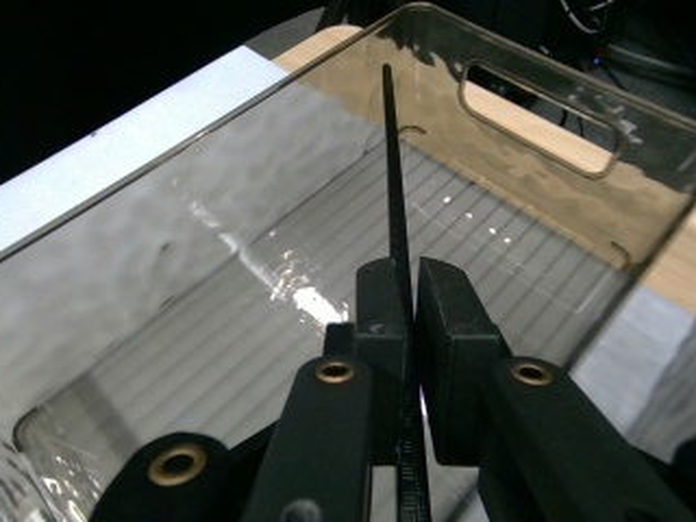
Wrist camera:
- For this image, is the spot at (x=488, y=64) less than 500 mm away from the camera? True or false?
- True.
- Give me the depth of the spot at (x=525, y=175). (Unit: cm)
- Close to 24.0 cm.
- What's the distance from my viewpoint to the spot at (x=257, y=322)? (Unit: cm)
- 21.8 cm from the camera.
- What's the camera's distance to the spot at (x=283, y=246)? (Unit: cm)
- About 24.0 cm.
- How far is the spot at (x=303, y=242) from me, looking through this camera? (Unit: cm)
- 24.1 cm or so.
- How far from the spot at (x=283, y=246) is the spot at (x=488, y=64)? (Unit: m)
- The distance is about 0.132 m.
